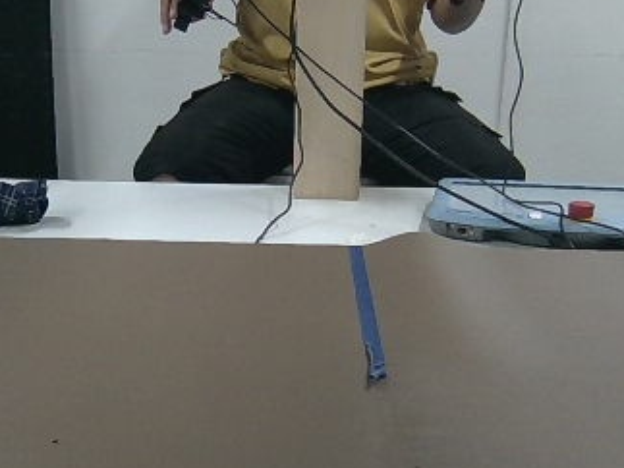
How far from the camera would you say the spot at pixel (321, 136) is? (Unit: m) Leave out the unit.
1.264
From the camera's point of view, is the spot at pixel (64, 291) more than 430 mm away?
yes
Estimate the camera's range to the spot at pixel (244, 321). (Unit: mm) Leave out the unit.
525
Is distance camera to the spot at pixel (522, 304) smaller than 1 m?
yes
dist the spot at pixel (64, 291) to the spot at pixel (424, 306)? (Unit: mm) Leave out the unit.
228
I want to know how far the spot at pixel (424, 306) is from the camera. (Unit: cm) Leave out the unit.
55.8
